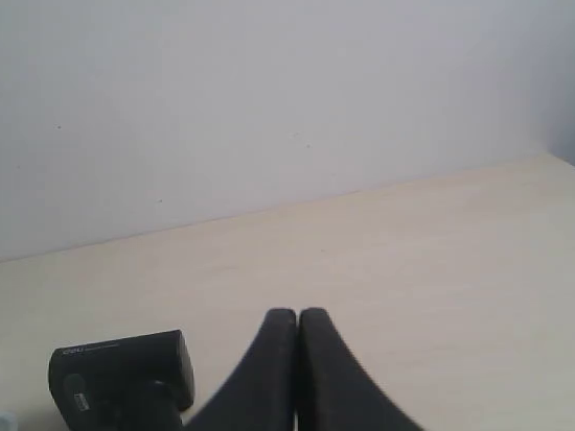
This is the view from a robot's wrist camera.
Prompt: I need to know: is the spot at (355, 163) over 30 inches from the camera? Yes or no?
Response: No.

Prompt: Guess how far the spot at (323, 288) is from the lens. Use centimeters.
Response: 50.0 centimeters.

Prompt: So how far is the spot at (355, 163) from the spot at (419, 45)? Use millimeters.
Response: 159 millimeters.

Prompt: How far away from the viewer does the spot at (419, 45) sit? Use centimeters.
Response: 59.1 centimeters.

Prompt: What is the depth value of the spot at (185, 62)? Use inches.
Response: 22.4 inches.

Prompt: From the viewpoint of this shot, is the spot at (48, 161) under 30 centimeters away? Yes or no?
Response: No.

